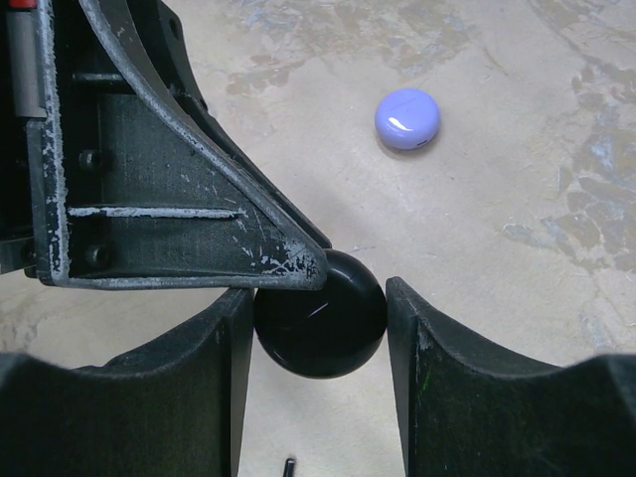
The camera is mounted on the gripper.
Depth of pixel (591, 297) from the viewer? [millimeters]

255 millimeters

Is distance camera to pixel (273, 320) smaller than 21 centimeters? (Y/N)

Y

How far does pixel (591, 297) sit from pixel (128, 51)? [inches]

11 inches

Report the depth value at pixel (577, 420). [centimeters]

4 centimeters

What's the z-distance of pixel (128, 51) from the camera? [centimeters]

11 centimeters

